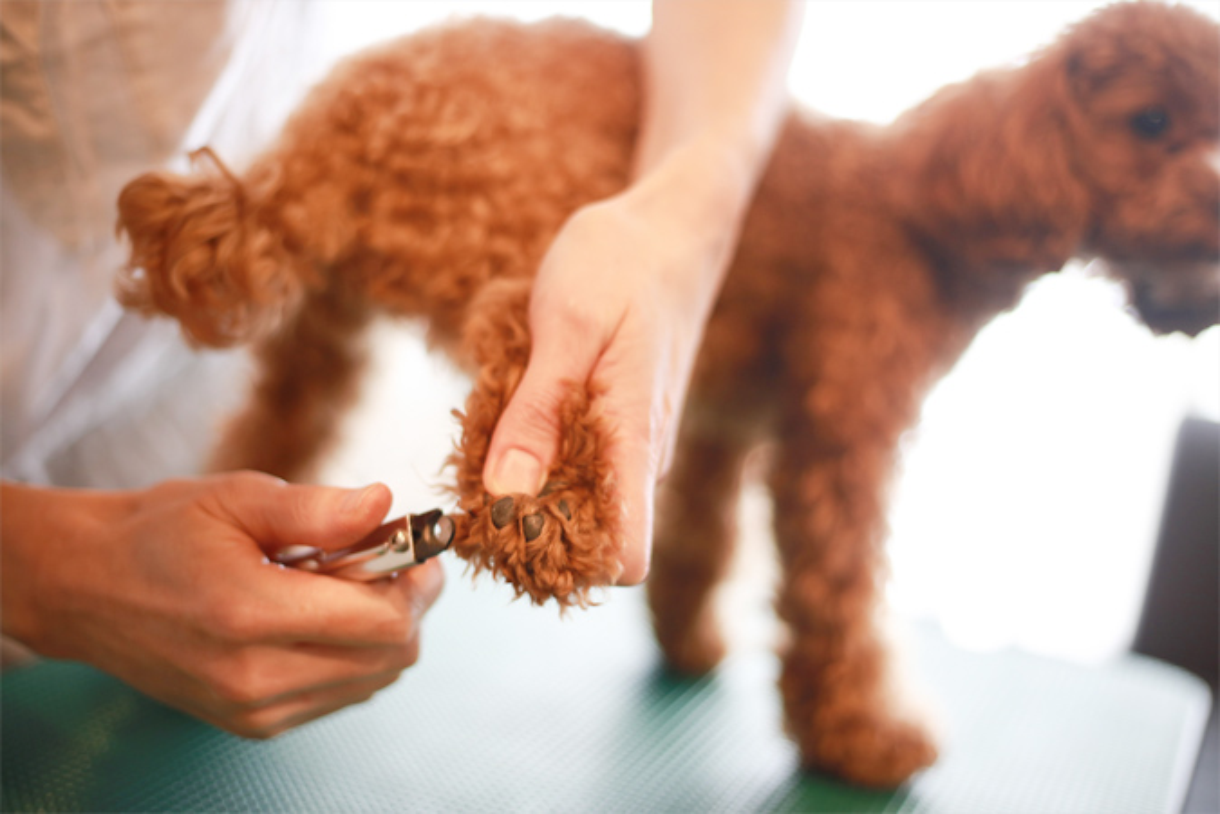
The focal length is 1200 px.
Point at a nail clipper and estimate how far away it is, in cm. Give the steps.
Pixel: (376, 548)
Edges: (272, 561), (452, 532)
Span in pixels = √((452 − 272)² + (561 − 532)²) = 182 px
Real span ≈ 7.0 cm
Distance = focal length × real span / span in pixels = 1200 × 7.0 / 182 = 46.2 cm
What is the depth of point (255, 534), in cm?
51.8
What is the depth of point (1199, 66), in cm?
61.0
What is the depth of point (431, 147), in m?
0.604
